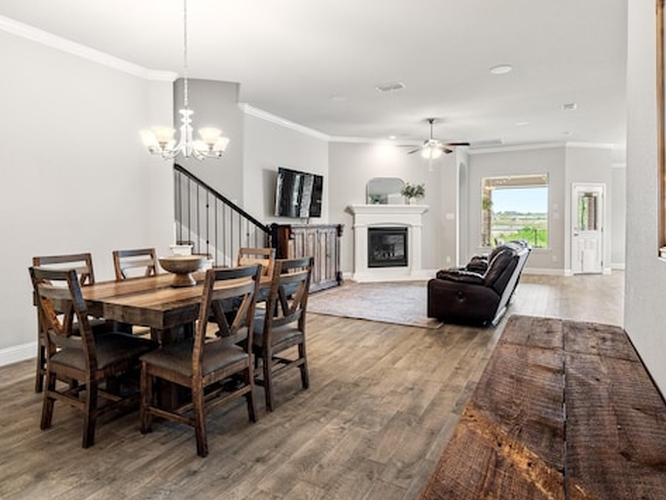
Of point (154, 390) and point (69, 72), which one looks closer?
point (154, 390)

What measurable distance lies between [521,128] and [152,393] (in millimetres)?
7637

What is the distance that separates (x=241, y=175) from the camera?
6306mm

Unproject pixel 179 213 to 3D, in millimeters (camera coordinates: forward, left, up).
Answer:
(5789, 2133, 513)

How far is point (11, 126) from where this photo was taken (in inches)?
139

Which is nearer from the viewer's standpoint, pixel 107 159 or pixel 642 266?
pixel 642 266

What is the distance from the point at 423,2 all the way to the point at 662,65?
2.51 m

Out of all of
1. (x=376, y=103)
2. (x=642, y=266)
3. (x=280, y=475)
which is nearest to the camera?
(x=642, y=266)

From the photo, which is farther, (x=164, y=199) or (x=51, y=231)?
(x=164, y=199)

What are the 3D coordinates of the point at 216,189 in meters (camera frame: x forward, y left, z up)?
(6.18, 1.73, 0.90)

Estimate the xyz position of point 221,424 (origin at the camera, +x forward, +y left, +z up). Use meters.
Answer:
(2.60, 0.68, -1.05)

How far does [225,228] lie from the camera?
6289 millimetres

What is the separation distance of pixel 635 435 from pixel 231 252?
5.73 m

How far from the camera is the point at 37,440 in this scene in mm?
2367

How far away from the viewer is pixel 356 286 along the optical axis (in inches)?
312

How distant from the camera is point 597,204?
9.54m

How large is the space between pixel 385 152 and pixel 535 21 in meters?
5.51

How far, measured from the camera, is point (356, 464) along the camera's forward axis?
222cm

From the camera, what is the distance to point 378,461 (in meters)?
2.25

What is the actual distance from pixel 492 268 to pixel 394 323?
4.15 ft

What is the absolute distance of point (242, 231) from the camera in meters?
6.34

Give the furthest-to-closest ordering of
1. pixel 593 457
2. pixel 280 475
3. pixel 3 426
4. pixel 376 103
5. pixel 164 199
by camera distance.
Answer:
pixel 376 103 > pixel 164 199 > pixel 3 426 > pixel 280 475 > pixel 593 457

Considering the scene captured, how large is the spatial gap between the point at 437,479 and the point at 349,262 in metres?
7.87
